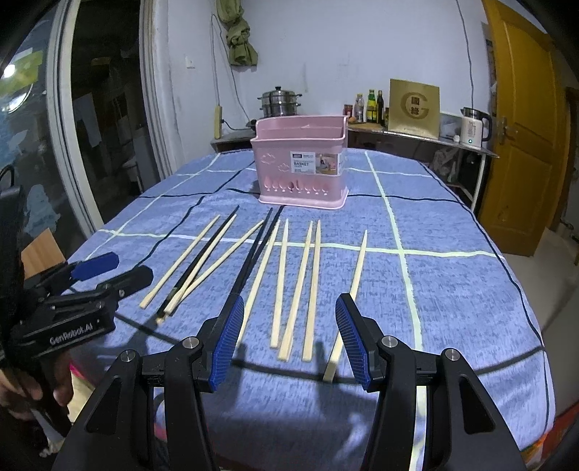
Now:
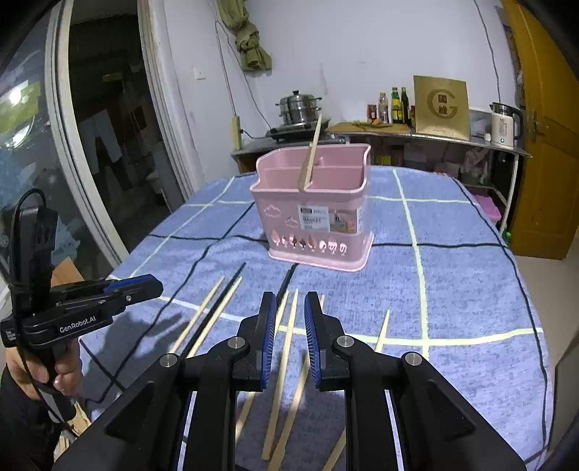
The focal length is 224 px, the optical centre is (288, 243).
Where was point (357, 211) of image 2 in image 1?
[338, 156]
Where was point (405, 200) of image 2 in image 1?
[374, 171]
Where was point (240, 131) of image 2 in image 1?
[221, 121]
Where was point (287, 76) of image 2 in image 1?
[271, 74]
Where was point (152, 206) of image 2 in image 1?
[125, 196]
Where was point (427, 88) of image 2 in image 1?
[401, 91]
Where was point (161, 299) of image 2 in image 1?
[157, 237]
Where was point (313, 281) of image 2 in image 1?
[301, 214]
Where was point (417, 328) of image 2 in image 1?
[392, 242]
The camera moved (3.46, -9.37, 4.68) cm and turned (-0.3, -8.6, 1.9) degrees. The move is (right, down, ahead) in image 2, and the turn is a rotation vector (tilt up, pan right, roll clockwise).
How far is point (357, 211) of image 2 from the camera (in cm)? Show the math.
In image 1: (338, 156)
Lens distortion: too large to triangulate
Depth ≈ 23.3 cm
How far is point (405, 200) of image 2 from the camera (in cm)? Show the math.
In image 1: (374, 171)
Lens distortion: too large to triangulate
Depth ≈ 39.9 cm
